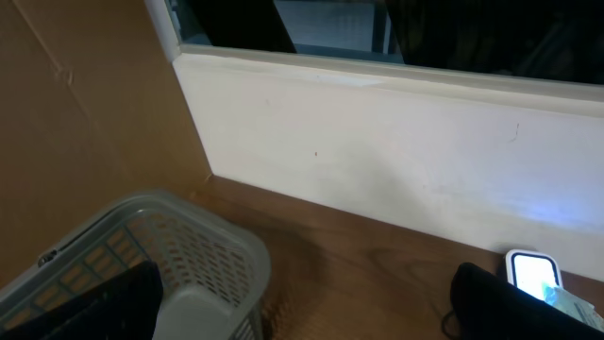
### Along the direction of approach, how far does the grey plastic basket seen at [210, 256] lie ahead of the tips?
Approx. 0.319 m.

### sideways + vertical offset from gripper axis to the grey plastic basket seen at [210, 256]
Left by 0.154 m, down by 0.277 m.

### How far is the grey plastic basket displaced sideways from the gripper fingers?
Left by 0.154 m.

